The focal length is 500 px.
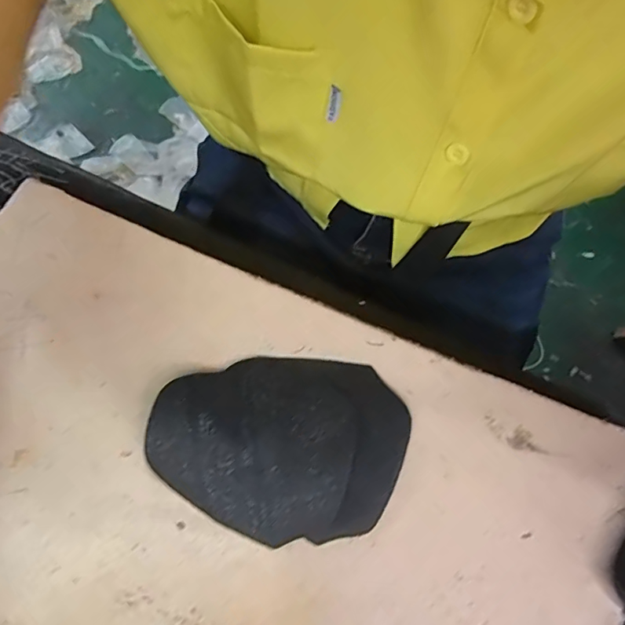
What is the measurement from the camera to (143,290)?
28.3 cm

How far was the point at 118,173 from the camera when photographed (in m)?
1.183

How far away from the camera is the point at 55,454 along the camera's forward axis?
0.250 meters

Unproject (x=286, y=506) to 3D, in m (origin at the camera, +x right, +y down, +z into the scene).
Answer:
(-0.013, 0.095, 0.244)

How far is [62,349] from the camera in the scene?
26.8 centimetres

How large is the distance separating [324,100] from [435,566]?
0.809 ft

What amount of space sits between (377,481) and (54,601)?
16.1 centimetres

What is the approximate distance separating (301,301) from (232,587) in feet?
0.490

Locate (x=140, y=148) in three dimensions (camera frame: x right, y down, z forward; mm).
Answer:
(-416, -397, 1207)

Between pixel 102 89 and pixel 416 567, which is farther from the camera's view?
pixel 102 89

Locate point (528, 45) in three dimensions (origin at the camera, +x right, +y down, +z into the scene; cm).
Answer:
(9.5, -11.7, 21.7)

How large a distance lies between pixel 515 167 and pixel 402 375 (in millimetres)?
128

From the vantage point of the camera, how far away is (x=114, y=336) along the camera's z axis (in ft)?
0.896

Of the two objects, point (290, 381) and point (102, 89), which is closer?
point (290, 381)

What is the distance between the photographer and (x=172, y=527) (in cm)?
24.4

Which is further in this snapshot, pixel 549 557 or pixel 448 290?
pixel 448 290

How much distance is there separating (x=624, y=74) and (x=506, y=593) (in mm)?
250

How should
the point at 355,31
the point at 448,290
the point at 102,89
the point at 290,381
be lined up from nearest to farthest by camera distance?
the point at 355,31
the point at 290,381
the point at 448,290
the point at 102,89

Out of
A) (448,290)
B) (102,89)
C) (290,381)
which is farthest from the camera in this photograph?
(102,89)

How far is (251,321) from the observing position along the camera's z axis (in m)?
0.281

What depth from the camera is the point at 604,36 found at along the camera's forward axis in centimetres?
21.1

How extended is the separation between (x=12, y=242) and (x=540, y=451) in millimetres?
317

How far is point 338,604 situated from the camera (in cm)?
24.0
